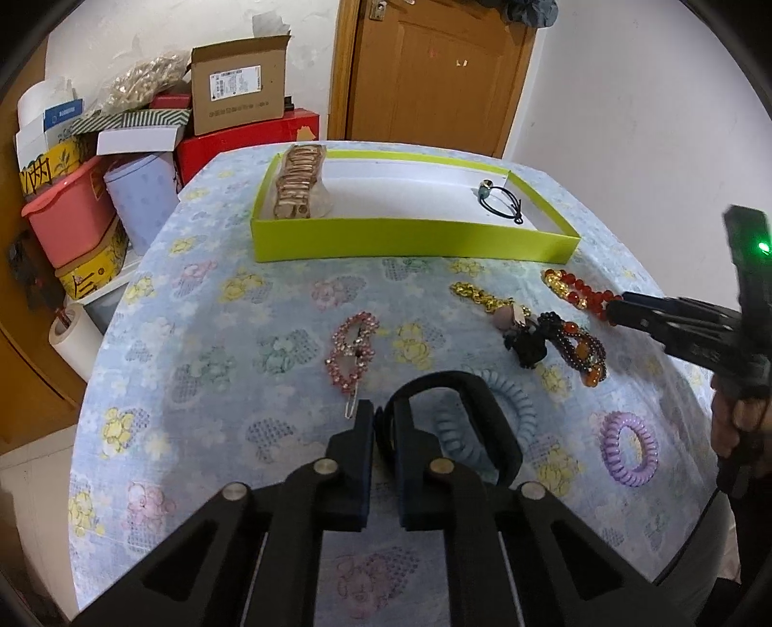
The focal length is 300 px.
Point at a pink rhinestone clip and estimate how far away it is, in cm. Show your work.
Pixel: (350, 352)
Edge pixels: (327, 356), (367, 367)
Apparent span = √((367 − 327)² + (367 − 356)²) = 41 px
Actual span ≈ 2.1 cm
Depth = focal length × actual span / apparent span = 300 × 2.1 / 41 = 15.4 cm
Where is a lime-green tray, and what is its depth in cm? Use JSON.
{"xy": [415, 239], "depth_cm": 20.1}
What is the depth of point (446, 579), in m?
0.087
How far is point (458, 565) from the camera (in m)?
0.043
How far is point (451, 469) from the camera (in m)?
0.074
